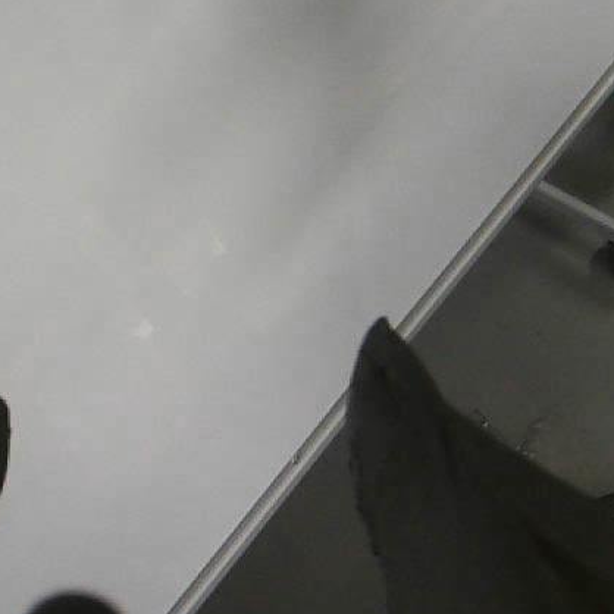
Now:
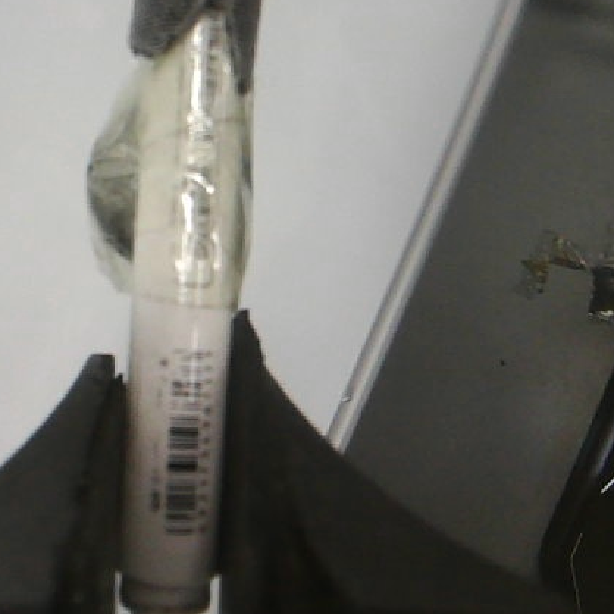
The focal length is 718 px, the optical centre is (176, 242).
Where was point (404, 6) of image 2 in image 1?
[441, 162]
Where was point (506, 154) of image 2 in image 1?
[464, 337]
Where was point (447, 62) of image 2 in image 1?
[459, 217]
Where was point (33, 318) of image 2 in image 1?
[99, 292]
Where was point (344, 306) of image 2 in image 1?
[326, 382]
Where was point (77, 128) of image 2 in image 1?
[184, 160]
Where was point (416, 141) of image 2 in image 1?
[419, 270]
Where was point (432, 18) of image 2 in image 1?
[458, 179]
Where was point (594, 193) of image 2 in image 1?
[532, 395]
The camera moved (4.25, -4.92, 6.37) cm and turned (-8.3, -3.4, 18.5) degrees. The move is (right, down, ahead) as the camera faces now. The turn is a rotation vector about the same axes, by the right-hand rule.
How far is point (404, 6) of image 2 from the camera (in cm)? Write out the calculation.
Match in image 1: (441, 162)
Lens distortion: small
With the camera's turn undone = (441, 162) rotated by (8.3, 3.4, -18.5) degrees = (441, -40)
Shift in y = -40 - 6 = -46 px
Pixels from centre = -40 - 242 = -282 px
Depth = (focal length * move down - pixels from centre * move ahead) / shift = (718 * (-4.92) - (-282) * 6.37) / (-46) = (-3532.56 - (-1796.34)) / (-46) = -1736.22 / (-46) = 37.7 cm
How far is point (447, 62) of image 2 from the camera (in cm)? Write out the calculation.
Match in image 1: (459, 217)
Lens distortion: small
With the camera's turn undone = (459, 217) rotated by (8.3, 3.4, -18.5) degrees = (476, 10)
Shift in y = 10 - 62 = -52 px
Pixels from centre = 10 - 242 = -232 px
Depth = (focal length * move down - pixels from centre * move ahead) / shift = (718 * (-4.92) - (-232) * 6.37) / (-52) = (-3532.56 - (-1477.84)) / (-52) = -2054.72 / (-52) = 39.5 cm
